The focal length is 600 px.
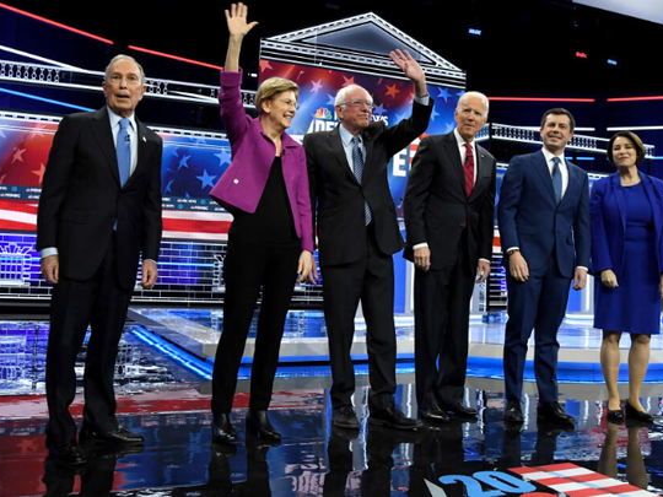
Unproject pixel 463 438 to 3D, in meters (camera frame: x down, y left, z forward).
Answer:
(0.82, -0.57, 2.57)

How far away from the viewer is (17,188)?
921 cm

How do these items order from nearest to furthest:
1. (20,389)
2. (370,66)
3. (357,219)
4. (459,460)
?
(459,460), (357,219), (20,389), (370,66)

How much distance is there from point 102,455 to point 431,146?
6.50 feet

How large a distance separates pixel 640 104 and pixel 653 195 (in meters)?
12.2

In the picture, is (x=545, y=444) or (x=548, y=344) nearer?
(x=545, y=444)

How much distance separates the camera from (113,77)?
7.77 ft

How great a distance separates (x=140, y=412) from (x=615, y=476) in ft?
7.07

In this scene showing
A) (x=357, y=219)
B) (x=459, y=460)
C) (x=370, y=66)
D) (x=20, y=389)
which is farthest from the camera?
(x=370, y=66)

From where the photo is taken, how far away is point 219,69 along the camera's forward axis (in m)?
12.9

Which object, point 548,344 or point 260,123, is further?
point 548,344

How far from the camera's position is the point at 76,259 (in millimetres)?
2219

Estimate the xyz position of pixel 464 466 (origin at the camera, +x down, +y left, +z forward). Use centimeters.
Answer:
(79, -48, 217)

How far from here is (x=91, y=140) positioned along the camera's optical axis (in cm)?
229

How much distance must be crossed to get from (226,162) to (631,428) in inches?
337

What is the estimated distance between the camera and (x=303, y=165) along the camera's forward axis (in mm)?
2578

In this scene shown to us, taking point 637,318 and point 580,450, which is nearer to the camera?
point 580,450

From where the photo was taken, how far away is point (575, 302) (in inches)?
346

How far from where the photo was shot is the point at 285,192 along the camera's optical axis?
2481mm

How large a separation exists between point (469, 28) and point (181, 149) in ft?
19.9

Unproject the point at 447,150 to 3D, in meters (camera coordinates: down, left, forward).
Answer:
(-0.49, -0.58, 2.96)

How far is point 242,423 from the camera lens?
2759 mm

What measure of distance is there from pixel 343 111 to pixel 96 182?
1108 millimetres
